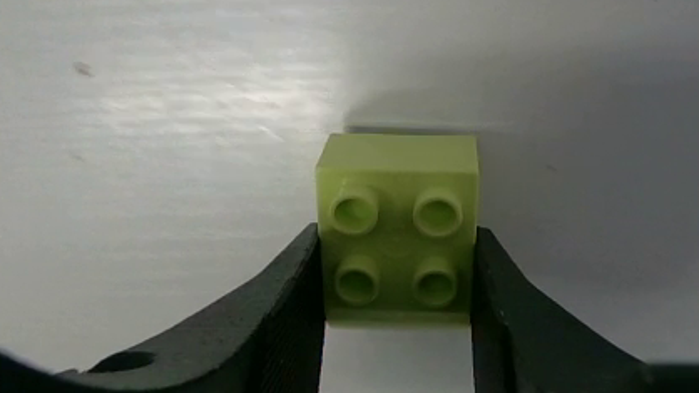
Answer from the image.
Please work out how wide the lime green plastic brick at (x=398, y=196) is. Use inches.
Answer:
1.2 inches.
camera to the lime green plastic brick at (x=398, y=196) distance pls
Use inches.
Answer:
5.1 inches.
